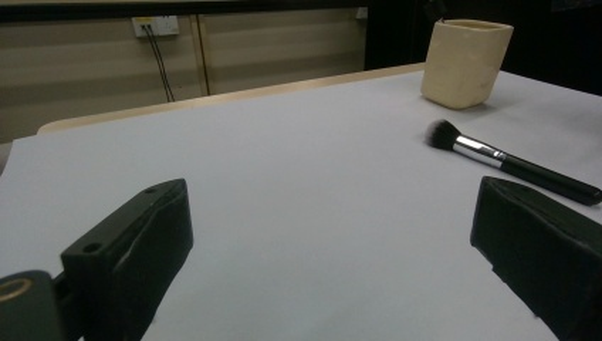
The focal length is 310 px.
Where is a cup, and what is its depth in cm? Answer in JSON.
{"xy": [469, 41], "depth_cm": 39.3}
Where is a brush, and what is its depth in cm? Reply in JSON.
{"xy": [446, 138], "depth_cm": 34.1}
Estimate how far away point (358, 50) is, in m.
1.874
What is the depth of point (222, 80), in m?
1.558
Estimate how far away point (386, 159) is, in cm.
33.0
